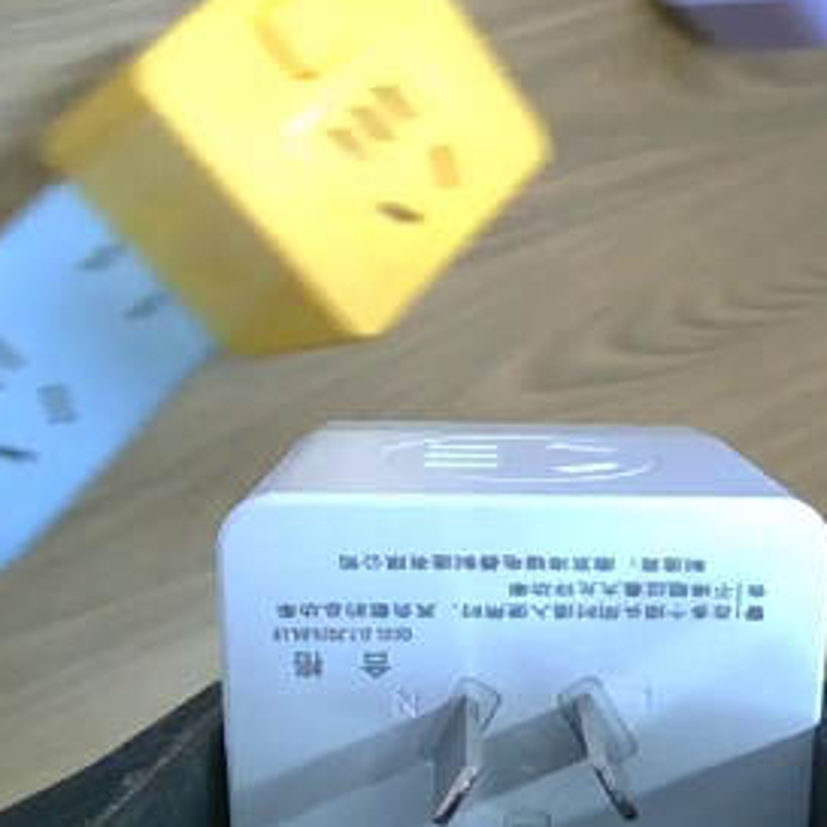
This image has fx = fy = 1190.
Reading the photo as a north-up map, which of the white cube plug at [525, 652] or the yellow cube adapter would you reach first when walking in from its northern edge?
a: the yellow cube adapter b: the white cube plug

a

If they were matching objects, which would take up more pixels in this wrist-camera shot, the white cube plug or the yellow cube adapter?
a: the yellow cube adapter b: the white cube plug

b

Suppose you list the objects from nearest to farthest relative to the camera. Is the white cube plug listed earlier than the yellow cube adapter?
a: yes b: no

a

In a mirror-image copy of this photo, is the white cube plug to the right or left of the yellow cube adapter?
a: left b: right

a

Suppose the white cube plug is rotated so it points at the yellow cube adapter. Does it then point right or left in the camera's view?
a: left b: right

a

